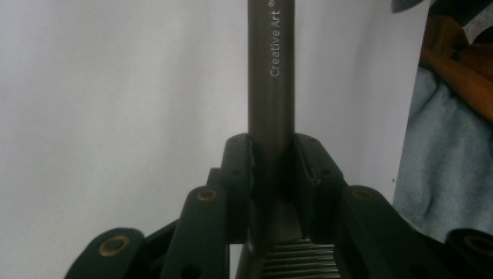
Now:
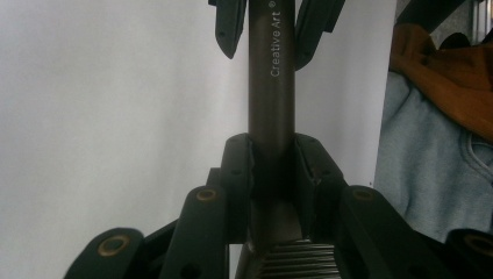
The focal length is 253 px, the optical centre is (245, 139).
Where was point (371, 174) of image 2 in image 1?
[394, 172]
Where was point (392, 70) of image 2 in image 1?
[420, 64]
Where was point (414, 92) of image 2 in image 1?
[442, 88]
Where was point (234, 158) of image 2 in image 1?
on the gripper
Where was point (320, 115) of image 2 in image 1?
[343, 110]
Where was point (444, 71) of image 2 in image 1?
[477, 66]
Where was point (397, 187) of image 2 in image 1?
[418, 186]
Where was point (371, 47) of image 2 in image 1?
[399, 41]
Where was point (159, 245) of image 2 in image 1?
on the gripper
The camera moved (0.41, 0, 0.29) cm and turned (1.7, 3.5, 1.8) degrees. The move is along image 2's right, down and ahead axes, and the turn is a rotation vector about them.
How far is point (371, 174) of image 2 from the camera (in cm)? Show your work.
Match in image 1: (394, 172)
Lens distortion: small
Without the rotation = (394, 172) rotated by (-1.7, -3.5, -1.8) degrees = (375, 174)
Parallax in x = 375 - 371 = 4 px, too small to triangulate
Depth ≈ 17.5 cm
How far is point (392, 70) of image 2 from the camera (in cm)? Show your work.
Match in image 1: (420, 64)
Lens distortion: small
Without the rotation = (420, 64) rotated by (-1.7, -3.5, -1.8) degrees = (395, 70)
Parallax in x = 395 - 392 = 3 px, too small to triangulate
Depth ≈ 32.6 cm
